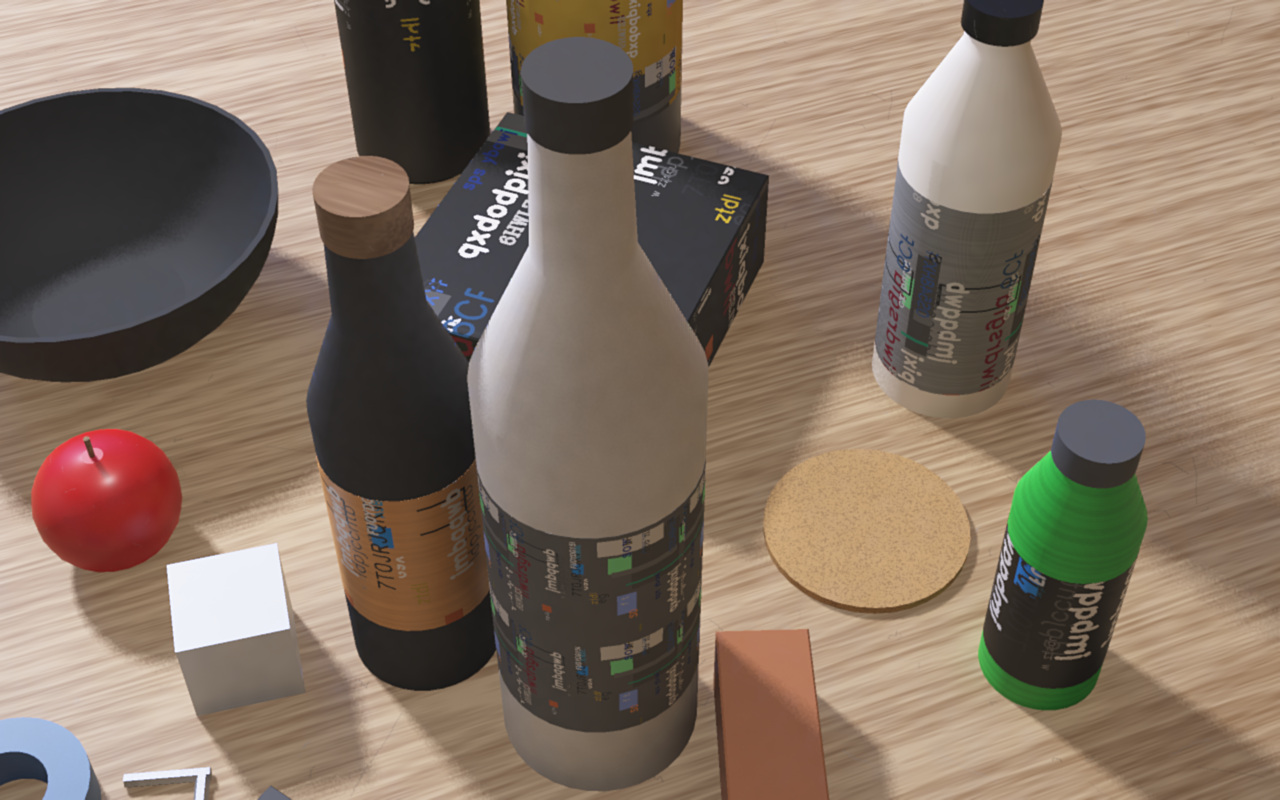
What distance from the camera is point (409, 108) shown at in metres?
0.865

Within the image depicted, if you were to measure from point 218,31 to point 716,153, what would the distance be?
30.6 centimetres

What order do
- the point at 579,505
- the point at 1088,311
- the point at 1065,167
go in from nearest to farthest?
the point at 579,505 < the point at 1088,311 < the point at 1065,167

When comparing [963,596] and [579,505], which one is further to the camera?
[963,596]

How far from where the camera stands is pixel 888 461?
0.766 meters

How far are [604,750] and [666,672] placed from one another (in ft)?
0.141

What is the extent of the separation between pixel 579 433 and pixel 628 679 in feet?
0.410

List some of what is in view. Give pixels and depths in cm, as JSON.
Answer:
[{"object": "block", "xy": [235, 629], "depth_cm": 65.7}, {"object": "bottle", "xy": [967, 217], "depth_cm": 70.5}]

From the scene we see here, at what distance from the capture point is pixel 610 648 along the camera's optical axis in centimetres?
59.2

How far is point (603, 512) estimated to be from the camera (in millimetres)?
540

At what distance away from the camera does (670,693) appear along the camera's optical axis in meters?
0.629

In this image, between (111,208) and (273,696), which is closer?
(273,696)

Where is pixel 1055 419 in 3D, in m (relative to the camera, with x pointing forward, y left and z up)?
(0.789, -0.188, -0.009)

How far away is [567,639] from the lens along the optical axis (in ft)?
1.932

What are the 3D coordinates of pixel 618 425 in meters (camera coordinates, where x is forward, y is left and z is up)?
(0.520, 0.006, -0.008)

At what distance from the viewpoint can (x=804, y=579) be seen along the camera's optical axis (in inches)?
28.39

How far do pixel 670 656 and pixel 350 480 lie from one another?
12.8cm

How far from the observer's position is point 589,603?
0.573 metres
